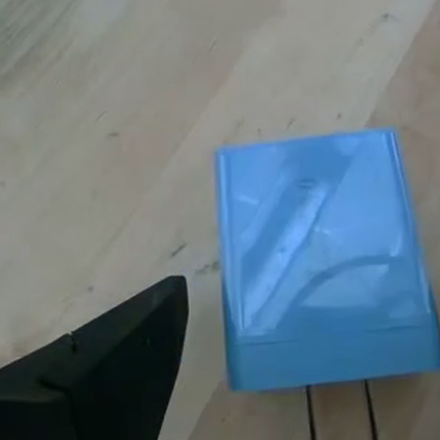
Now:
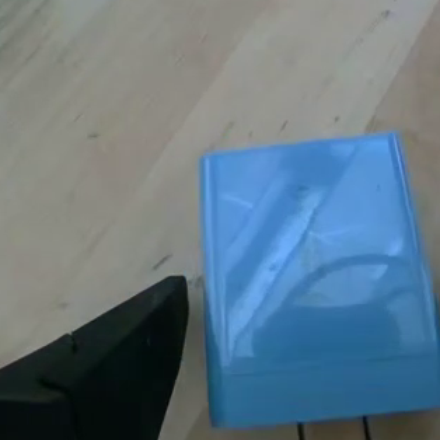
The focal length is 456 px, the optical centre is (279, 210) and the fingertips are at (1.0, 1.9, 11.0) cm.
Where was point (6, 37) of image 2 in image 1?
[31, 42]
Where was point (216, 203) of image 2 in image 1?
[230, 194]
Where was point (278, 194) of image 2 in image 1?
[284, 188]
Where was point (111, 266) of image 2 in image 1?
[132, 255]
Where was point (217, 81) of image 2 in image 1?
[227, 83]
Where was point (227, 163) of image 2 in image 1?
[239, 157]
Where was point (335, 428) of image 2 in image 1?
[339, 391]
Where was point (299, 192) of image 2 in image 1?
[305, 185]
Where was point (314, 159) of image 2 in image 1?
[318, 153]
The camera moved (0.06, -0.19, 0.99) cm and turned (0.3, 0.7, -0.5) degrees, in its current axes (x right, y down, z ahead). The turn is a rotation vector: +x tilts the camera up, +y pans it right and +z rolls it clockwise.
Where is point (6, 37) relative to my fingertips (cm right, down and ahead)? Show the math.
In image 1: (31, 42)
Lens distortion: small
Without the rotation = (31, 42) rotated by (-0.3, -0.7, 0.5) degrees = (26, 41)
Disparity in x = 26 - 6 = 20 px
Pixels from centre = 26 - 279 = -253 px
Depth = (focal length * move right - pixels from centre * move ahead) / disparity = (456 * 0.06 - (-253) * 0.99) / 20 = (27.36 - (-250.47)) / 20 = 277.83 / 20 = 13.9 cm
Right of the camera ≈ -8.5 cm
Down from the camera ≈ -5.3 cm
From the fingertips = (right, down, depth) - fingertips = (-8.5, -5.3, 13.9) - (1.0, 1.9, 11.0) = (-9.5, -7.2, 2.9) cm
Between the fingers? no
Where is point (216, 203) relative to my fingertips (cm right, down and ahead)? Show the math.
In image 1: (230, 194)
Lens distortion: small
Without the rotation = (230, 194) rotated by (-0.3, -0.7, 0.5) degrees = (224, 196)
Disparity in x = 224 - 216 = 8 px, too small to triangulate
Depth ≈ 9.1 cm
Right of the camera = (x - centre x) * depth / focal length = (216 - 279) * 9.1 / 456 = -1.3 cm
Down from the camera = (y - centre y) * depth / focal length = (203 - 210) * 9.1 / 456 = -0.1 cm
From the fingertips = (right, down, depth) - fingertips = (-1.3, -0.1, 9.1) - (1.0, 1.9, 11.0) = (-2.3, -2.0, -1.9) cm
Between the fingers? no
